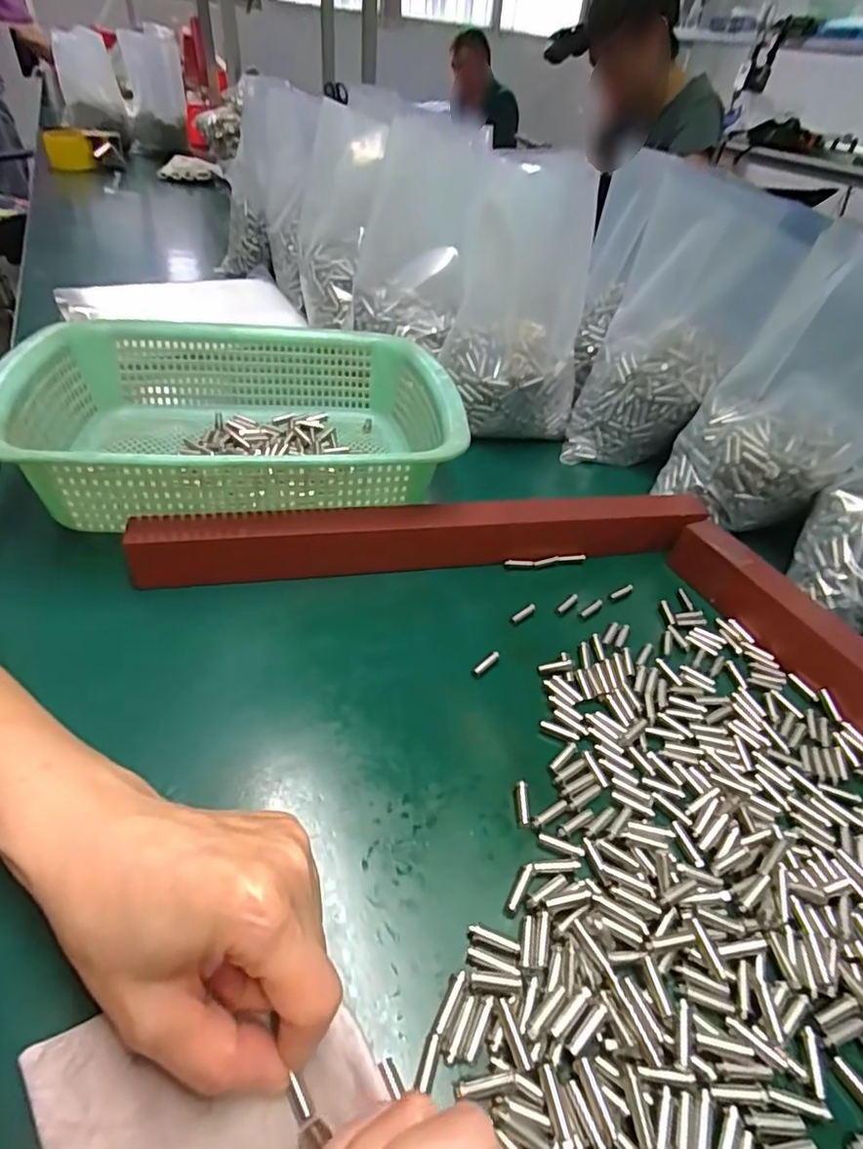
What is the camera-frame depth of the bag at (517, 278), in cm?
49.4
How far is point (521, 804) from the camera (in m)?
0.27
